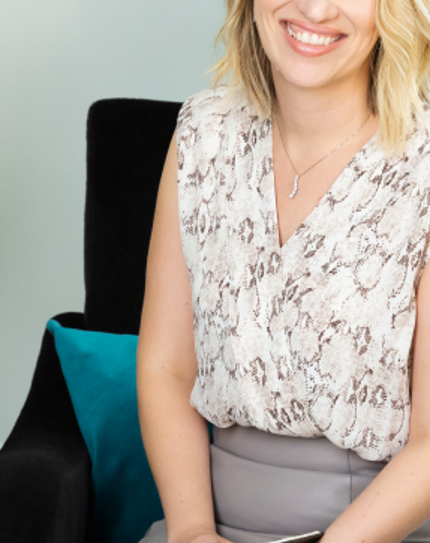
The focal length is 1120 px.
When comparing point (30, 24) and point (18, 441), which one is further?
point (30, 24)

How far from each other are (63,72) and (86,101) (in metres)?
0.09

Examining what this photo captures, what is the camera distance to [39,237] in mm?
2590

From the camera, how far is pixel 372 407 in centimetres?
136

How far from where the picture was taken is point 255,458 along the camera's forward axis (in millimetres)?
1431

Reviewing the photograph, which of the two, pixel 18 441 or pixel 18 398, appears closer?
pixel 18 441

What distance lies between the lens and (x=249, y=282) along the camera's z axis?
1.44 m

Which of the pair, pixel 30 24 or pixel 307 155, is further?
pixel 30 24

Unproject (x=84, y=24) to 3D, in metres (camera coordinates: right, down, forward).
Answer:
(-0.29, -0.56, 2.52)

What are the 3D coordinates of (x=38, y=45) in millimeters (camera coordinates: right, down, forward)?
(-391, -499, 2473)

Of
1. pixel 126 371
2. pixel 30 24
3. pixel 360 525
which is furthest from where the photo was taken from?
pixel 30 24

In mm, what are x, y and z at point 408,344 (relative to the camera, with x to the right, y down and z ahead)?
(234, 88, 1360)

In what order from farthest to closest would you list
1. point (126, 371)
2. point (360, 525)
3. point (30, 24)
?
1. point (30, 24)
2. point (126, 371)
3. point (360, 525)

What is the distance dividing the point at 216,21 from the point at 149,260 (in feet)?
4.22

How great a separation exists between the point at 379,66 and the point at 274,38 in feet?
0.47

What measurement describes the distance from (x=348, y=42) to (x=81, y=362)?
1.96 feet

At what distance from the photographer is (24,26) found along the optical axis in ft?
8.03

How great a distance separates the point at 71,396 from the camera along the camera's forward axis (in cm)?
163

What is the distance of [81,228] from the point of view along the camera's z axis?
8.76ft

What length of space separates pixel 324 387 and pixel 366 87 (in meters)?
0.41

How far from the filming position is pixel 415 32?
4.65 ft

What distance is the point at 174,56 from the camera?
2658 millimetres

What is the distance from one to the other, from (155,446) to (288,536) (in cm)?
23
